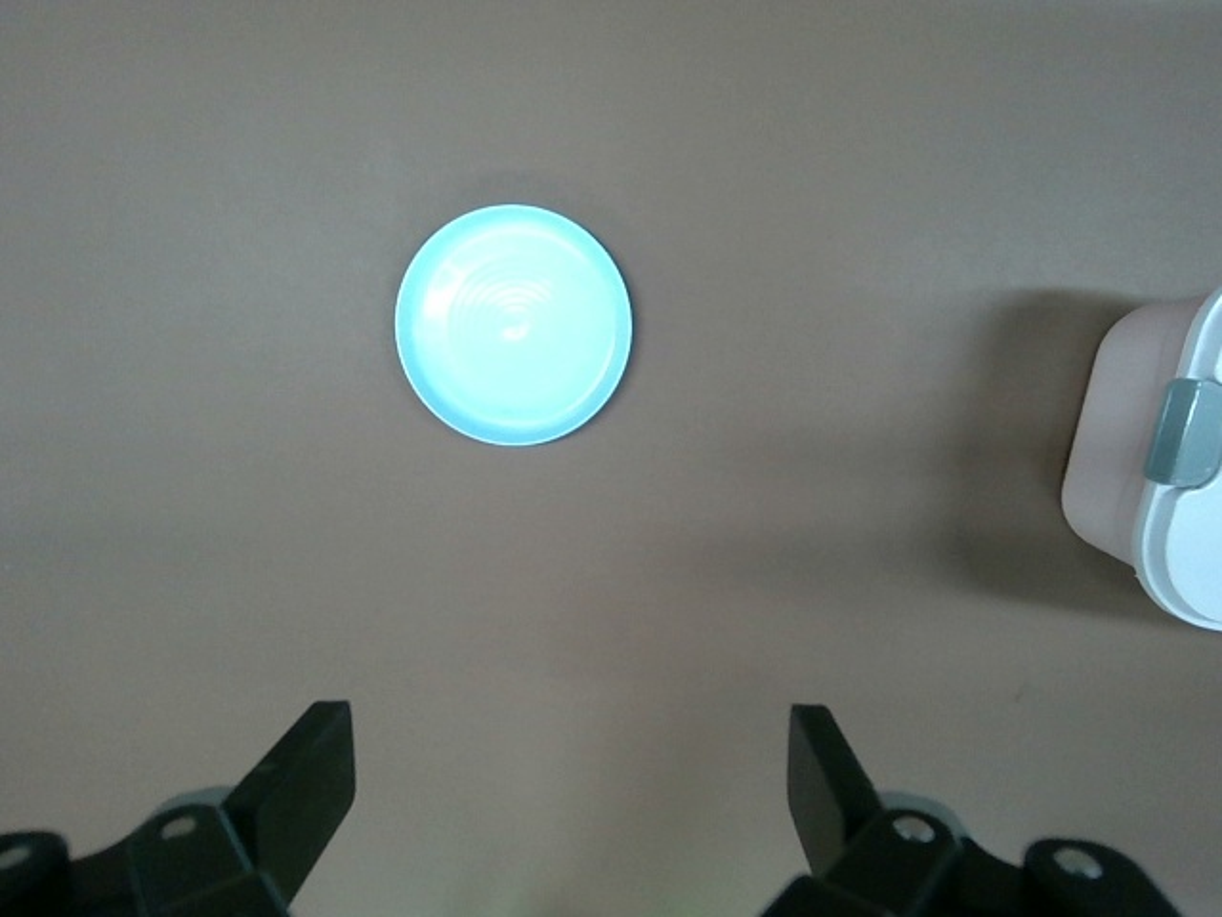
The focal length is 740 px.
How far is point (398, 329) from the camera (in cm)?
58.2
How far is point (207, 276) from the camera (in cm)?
59.5
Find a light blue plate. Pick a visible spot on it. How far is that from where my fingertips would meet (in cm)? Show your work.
Where the fingertips would meet: at (570, 746), depth ≈ 16.4 cm
Light blue plate: at (514, 323), depth ≈ 59.0 cm
Ahead = object depth − fingertip depth = 59.0 − 16.4 = 42.6 cm
Right of the fingertips ≈ -7.1 cm
Down from the fingertips ≈ -17.6 cm
Distance = √(ahead² + right² + down²) = √(42.6² + (-7.1)² + (-17.6)²) = 46.6 cm
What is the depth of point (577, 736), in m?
0.651
